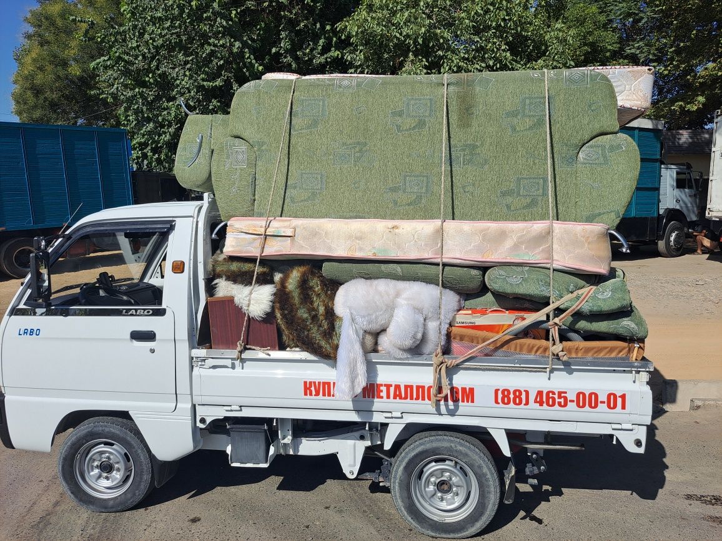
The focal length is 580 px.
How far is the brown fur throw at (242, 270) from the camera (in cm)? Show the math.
Opposite edges: (210, 264), (273, 277)
Real span ≈ 41.2 cm
Span in the image = √((273 - 210)² + (277 - 264)²) = 64 px
Distance = focal length · real span / span in the image = 580 · 41.2 / 64 = 373.4 cm
